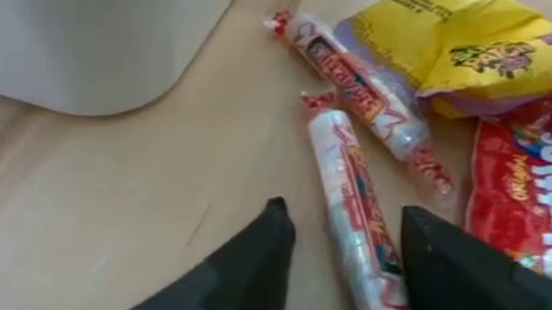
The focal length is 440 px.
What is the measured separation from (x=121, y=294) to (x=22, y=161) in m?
0.045

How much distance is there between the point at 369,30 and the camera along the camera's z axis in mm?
143

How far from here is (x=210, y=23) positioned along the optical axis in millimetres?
149

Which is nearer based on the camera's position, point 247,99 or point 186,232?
point 186,232

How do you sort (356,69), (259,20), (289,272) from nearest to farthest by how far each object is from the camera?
(289,272)
(356,69)
(259,20)

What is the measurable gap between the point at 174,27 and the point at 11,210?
0.198 feet

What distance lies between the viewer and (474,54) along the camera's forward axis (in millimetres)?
124

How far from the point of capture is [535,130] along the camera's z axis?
0.132 m

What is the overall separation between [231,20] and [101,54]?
0.205 ft

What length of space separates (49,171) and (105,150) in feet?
0.045

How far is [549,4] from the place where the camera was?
192mm

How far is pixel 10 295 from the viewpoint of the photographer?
0.095 m

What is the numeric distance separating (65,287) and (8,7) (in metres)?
0.060

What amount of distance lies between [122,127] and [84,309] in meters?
0.050

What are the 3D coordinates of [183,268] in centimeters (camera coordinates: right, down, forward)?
(-2.1, 2.6, 10.1)

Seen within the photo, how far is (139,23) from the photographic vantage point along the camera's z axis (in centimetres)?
10.6

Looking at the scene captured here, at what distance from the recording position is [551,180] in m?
0.117

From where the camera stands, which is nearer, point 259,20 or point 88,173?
point 88,173

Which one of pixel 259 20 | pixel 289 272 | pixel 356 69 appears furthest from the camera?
pixel 259 20

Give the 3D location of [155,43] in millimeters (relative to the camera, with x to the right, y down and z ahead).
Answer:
(-31, -29, 116)

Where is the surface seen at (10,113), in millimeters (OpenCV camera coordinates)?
(-72, -11, 123)

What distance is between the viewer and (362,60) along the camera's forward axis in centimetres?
13.6

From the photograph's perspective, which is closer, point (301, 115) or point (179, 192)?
point (179, 192)
